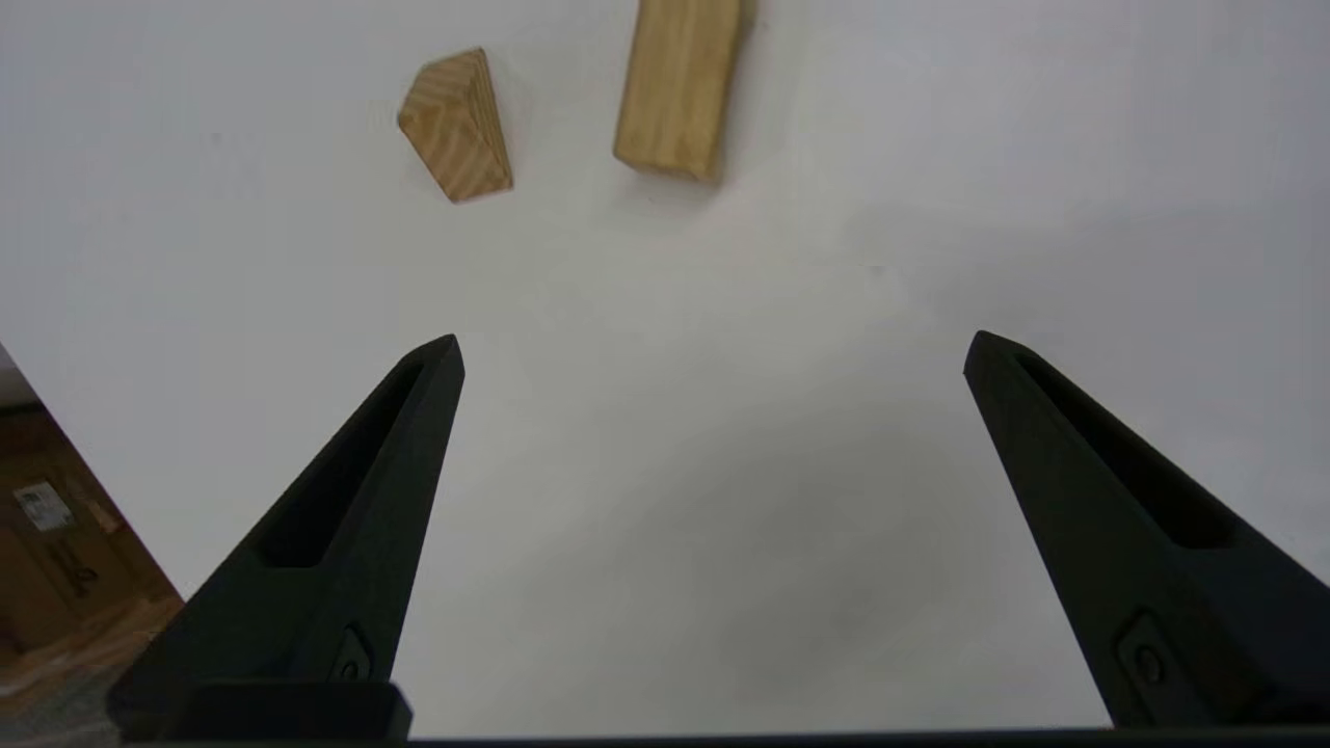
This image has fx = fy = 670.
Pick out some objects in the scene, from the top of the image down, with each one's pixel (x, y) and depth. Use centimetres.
- triangular wooden block: [448, 114], 21.1 cm
- rectangular wooden block: [671, 119], 18.8 cm
- brown cardboard box: [37, 505], 82.0 cm

